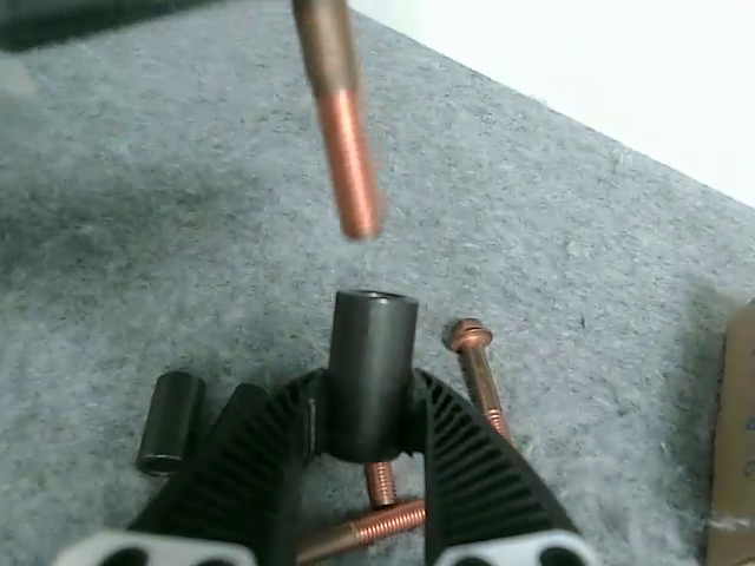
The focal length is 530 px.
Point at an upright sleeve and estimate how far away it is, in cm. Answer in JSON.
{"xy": [374, 355], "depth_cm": 12.2}
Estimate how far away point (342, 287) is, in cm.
26.5
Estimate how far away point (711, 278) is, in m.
0.329
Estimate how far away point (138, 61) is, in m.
0.373
